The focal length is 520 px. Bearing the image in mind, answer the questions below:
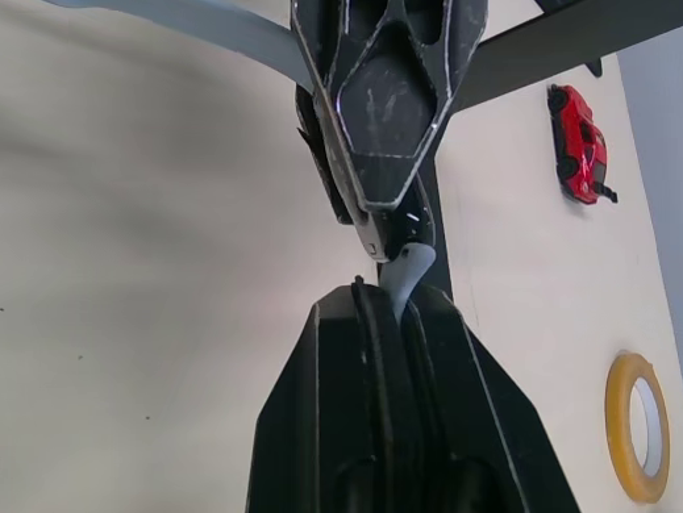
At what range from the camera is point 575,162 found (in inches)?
16.21

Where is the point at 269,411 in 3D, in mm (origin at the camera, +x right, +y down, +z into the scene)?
(-9, 20, 66)

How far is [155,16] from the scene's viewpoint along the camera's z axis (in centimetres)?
8.2

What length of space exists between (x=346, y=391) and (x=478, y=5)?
5.9 cm

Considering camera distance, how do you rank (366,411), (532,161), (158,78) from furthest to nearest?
1. (532,161)
2. (158,78)
3. (366,411)

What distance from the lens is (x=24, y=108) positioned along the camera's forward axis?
0.137 metres

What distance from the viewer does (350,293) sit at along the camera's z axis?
0.081m

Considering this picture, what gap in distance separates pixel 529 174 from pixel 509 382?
0.338 m

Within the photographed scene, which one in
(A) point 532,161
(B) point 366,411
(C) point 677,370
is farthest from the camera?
(C) point 677,370

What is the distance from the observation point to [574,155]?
41.4cm

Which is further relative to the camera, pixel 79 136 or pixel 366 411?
pixel 79 136

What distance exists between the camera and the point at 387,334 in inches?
2.81

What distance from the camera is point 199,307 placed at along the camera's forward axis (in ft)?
0.542

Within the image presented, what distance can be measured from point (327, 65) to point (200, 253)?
10.8cm

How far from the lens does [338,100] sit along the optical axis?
0.074m

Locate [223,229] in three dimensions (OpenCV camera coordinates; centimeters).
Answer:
(-4.1, -0.9, 17.7)

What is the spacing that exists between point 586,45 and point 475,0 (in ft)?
0.511

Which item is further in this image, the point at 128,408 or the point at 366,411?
the point at 128,408

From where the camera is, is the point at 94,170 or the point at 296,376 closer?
the point at 296,376

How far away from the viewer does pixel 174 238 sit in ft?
0.536

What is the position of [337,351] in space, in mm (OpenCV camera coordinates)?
(-1, 13, 69)

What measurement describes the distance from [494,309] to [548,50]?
0.493 ft
